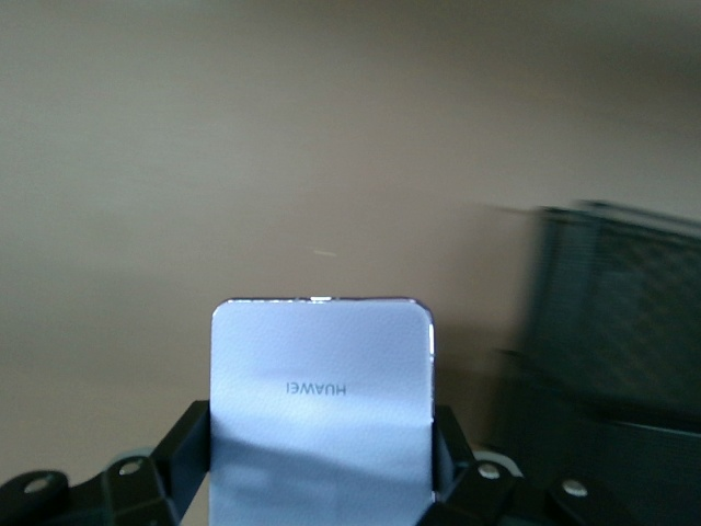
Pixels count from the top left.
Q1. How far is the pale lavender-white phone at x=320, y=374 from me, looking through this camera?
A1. 14.2 centimeters

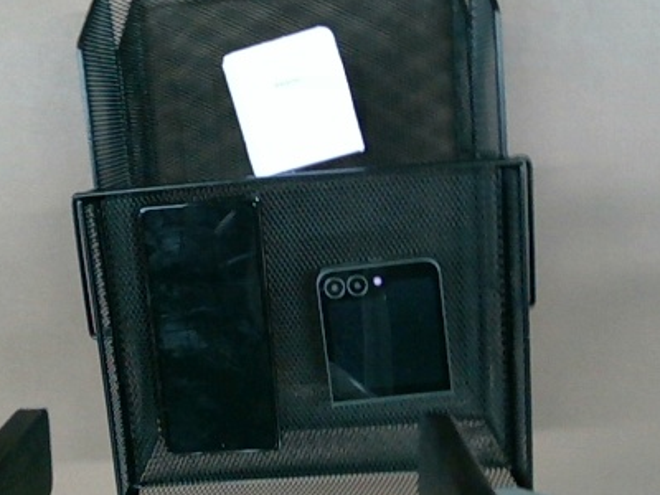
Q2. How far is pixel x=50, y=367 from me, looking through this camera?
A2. 52.7 centimeters

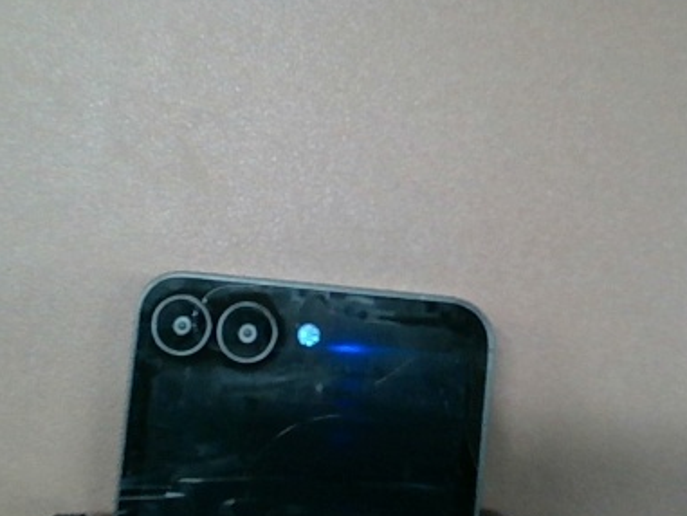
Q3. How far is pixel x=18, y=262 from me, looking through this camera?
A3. 15.8 centimeters

